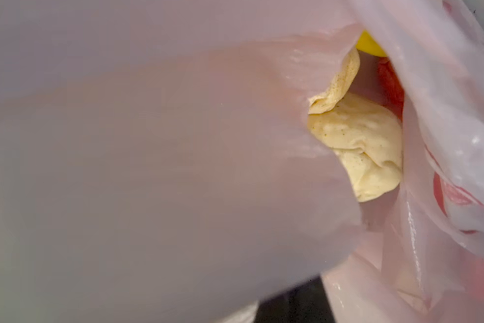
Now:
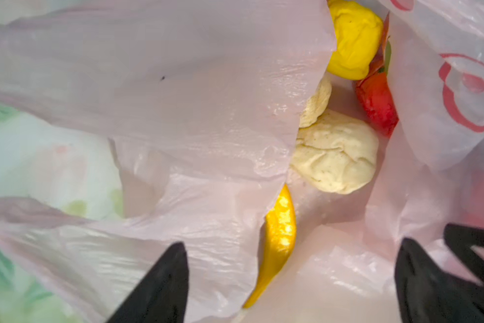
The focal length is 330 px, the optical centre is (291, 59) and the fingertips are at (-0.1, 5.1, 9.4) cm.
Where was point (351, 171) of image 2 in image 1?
[372, 179]
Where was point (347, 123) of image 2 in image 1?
[370, 114]
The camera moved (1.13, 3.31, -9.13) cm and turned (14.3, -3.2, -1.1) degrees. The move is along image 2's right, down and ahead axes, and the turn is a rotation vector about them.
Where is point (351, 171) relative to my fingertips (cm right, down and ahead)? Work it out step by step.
In image 1: (372, 179)
Lens distortion: small
With the camera's turn undone = (372, 179) rotated by (-14.3, 3.2, 1.1) degrees = (401, 289)
Parallax in y = 289 - 171 = 118 px
Pixels from centre = 289 - 59 = 230 px
Depth = (focal length * move down - pixels from centre * move ahead) / parallax = (330 * 3.31 - 230 * (-9.13)) / 118 = (1092.3 - (-2099.9)) / 118 = 3192.2 / 118 = 27.1 cm
Right of the camera ~ 4.9 cm
Down from the camera ~ 8.6 cm
Offset = (right, down, depth) - fingertips = (4.9, 8.6, 27.1) - (-0.1, 5.1, 9.4) = (5.0, 3.5, 17.7) cm
Between the fingers? no
